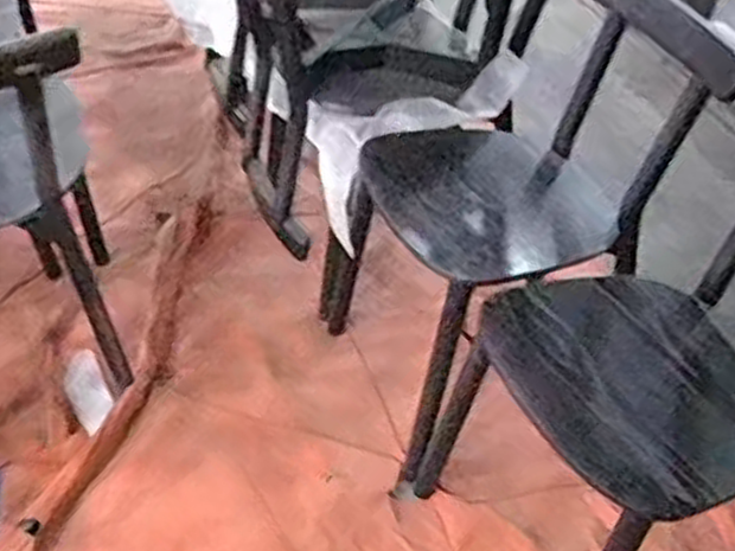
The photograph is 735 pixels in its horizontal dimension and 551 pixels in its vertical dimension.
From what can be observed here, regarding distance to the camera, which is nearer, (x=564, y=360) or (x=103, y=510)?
(x=564, y=360)

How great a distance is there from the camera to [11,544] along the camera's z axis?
1.467 meters

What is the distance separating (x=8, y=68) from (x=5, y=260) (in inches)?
33.83

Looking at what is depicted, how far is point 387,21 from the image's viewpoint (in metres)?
1.792

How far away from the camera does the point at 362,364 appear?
189.1 cm

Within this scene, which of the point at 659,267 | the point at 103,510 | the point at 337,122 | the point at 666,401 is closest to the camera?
the point at 666,401

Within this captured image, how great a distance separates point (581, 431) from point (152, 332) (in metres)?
1.012

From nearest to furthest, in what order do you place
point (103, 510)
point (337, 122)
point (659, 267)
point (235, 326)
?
point (103, 510) → point (337, 122) → point (235, 326) → point (659, 267)

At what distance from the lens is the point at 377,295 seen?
2.073 metres

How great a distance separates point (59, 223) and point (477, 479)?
3.020 ft

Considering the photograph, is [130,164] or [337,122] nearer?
[337,122]

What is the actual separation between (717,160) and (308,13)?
1.399m

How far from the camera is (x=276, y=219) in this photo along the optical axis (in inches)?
70.91

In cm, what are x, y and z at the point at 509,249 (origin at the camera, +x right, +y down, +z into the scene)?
(23.0, -3.9, 149.7)

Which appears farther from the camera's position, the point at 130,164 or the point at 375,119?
the point at 130,164

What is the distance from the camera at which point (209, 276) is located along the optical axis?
207.4 cm

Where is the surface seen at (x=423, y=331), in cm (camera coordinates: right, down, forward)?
(12.0, 12.7, 196.0)

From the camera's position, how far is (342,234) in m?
1.769

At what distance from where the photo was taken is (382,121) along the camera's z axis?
169.4 centimetres

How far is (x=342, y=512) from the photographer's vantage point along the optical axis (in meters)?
1.581

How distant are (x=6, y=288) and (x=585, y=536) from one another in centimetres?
134.4

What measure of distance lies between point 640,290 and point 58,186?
3.129ft

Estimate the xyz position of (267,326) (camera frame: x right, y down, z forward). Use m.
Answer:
(-0.226, 0.116, 1.949)
